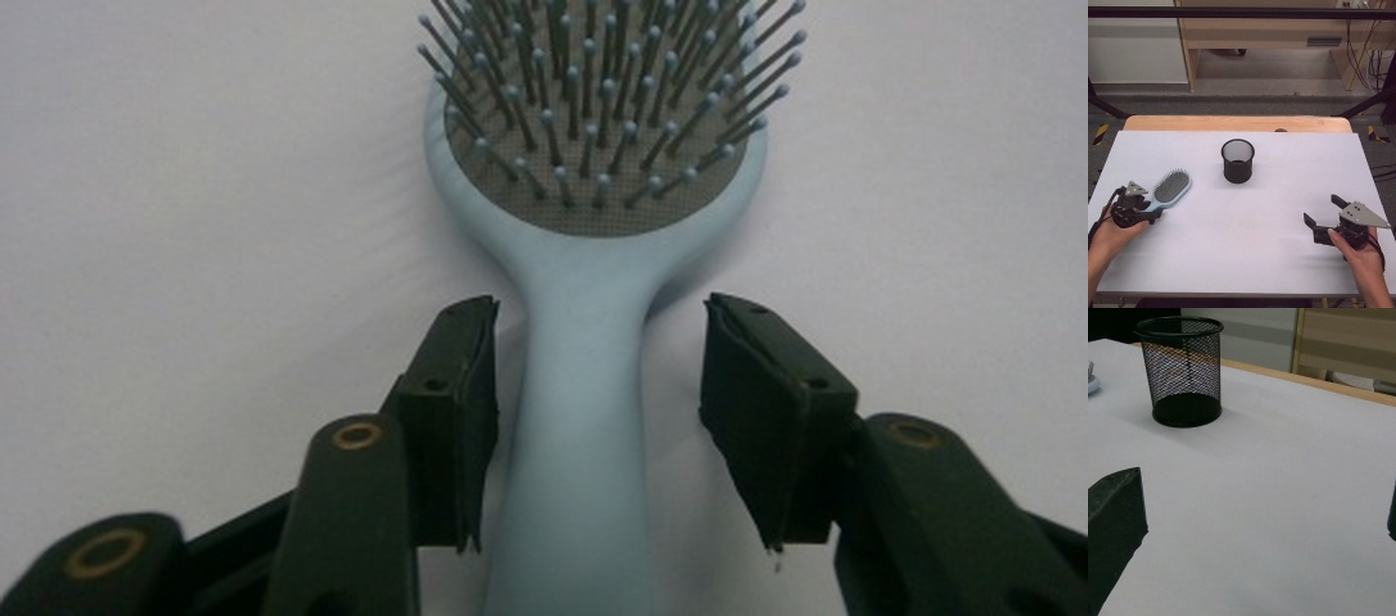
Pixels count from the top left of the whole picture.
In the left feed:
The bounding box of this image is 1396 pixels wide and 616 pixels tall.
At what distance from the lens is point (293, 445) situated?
0.11 m

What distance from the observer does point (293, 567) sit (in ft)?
0.15

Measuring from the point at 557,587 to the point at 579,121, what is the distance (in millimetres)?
69

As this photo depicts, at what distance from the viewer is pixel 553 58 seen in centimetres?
9.0

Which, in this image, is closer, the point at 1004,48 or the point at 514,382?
the point at 514,382

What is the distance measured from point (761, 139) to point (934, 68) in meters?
0.08

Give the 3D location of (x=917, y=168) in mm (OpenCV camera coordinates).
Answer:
(87, -33, 129)

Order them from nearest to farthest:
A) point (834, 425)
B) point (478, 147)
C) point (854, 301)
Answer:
point (834, 425)
point (478, 147)
point (854, 301)

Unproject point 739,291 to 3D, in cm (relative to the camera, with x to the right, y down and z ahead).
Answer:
(4.2, -0.4, 11.8)

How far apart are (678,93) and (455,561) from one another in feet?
0.29

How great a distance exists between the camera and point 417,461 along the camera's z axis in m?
0.07

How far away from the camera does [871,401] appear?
0.359 feet

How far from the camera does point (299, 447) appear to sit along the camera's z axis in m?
0.11

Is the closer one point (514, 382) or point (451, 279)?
point (514, 382)

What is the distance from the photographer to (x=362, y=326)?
0.382 feet

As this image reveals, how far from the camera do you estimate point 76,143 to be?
13.5 centimetres

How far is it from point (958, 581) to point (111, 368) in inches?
5.56
